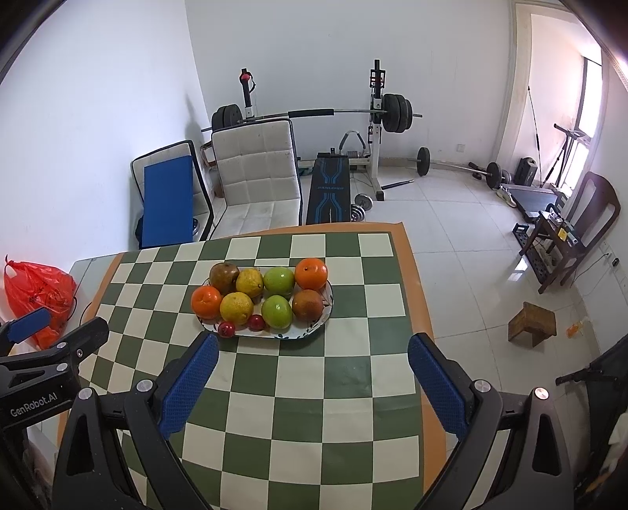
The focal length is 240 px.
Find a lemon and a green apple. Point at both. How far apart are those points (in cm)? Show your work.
Lemon: pixel (236, 307), depth: about 40.9 cm
Green apple: pixel (275, 308), depth: about 41.2 cm
Difference in the image plane: about 7.0 cm
Depth difference = 41.2 - 40.9 = 0.3 cm
Distance = sqrt(difference in the image plane^2 + depth difference^2) = sqrt(7.0^2 + 0.3^2) = 7.0 cm
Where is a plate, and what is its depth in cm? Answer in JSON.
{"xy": [299, 330], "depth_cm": 42.9}
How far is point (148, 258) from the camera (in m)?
0.604
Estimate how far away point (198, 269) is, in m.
0.558
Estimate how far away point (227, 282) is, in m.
0.455
